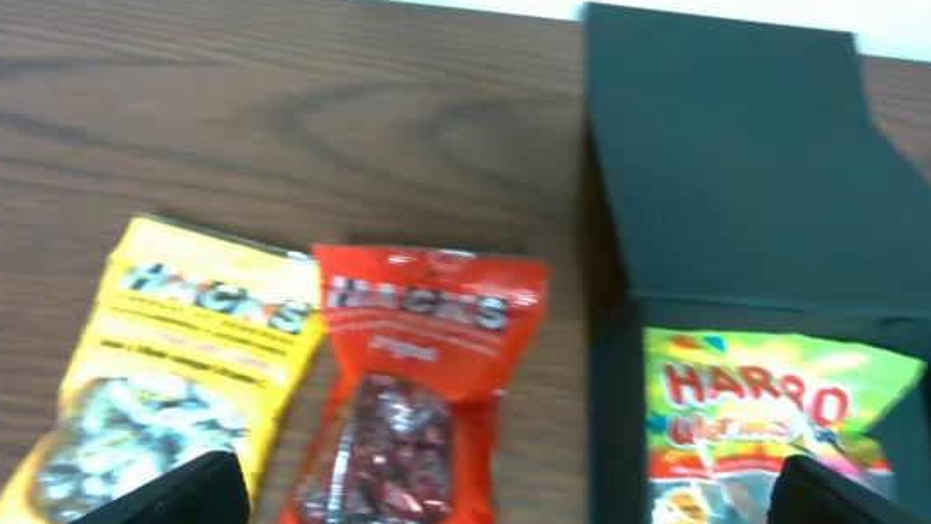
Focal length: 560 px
Assuming the red packet at column 433, row 312 stays put, should the Haribo bag at column 759, row 397 be carried down or up in the picture to reach it?
A: up B: down
A

Would the gripper be moving away from the yellow packet at column 202, row 330 if it shifted to the right?
A: No B: Yes
B

The Haribo bag at column 759, row 397: which way does the red packet at column 433, row 312 have to move to get there, right or left?
A: left B: right
B

